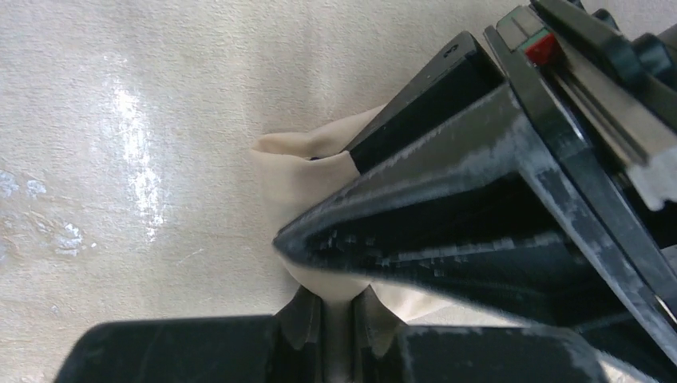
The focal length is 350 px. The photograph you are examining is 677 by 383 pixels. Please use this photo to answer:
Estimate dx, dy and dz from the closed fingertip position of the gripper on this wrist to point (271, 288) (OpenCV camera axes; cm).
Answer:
(-2.9, 0.4, 0.4)

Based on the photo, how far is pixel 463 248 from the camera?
0.083 meters

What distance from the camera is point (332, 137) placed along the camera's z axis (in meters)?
0.128

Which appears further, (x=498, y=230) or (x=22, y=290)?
(x=22, y=290)

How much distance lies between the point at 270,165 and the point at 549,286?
0.090 m

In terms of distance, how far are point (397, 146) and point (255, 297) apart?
0.089 meters

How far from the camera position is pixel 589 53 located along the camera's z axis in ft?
0.204

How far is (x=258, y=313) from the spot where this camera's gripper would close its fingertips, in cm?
4.0

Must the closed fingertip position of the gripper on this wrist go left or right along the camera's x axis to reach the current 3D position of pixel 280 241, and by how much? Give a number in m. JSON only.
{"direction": "left", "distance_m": 0.018}

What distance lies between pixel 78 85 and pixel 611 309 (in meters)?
0.165

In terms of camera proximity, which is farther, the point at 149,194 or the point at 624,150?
the point at 149,194

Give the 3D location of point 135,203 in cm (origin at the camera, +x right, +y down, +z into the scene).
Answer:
(-7.6, 0.3, 12.5)

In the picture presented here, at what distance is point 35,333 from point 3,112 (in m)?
0.085

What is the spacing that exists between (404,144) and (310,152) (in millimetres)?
35

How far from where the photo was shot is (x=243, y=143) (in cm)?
12.7

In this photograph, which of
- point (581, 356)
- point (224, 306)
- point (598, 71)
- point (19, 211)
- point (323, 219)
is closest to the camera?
point (581, 356)

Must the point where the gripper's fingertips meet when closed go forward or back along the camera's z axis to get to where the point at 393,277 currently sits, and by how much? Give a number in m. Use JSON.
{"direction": "back", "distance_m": 0.046}

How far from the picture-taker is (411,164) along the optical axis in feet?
0.256

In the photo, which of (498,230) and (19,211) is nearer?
(498,230)

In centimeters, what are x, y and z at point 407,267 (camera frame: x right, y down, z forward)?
(1.7, 2.0, 9.5)

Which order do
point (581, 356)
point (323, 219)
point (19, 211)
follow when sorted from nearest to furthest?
1. point (581, 356)
2. point (323, 219)
3. point (19, 211)

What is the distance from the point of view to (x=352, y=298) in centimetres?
11.1

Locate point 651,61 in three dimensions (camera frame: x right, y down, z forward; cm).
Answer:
(5.4, -2.4, 6.0)

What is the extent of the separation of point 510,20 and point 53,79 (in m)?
0.137

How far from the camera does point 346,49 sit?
0.406 feet

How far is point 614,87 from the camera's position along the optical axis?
0.057 meters

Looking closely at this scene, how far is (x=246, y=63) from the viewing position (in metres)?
0.118
